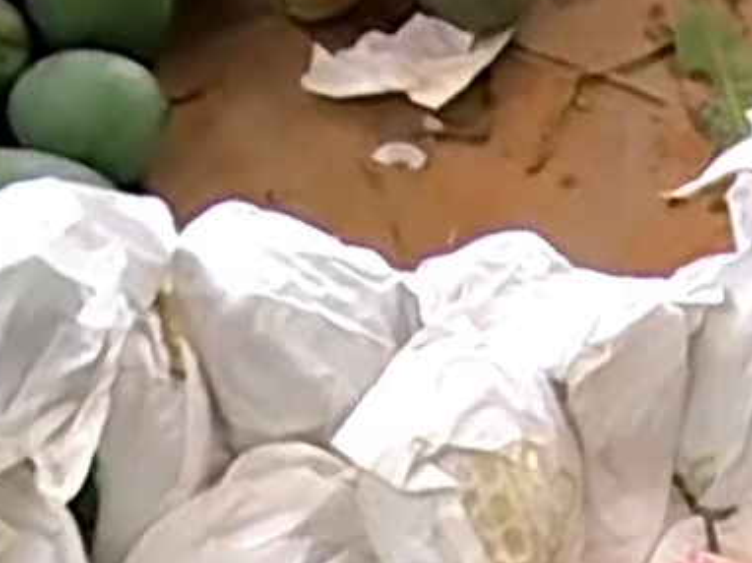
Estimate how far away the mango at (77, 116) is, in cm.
99.6
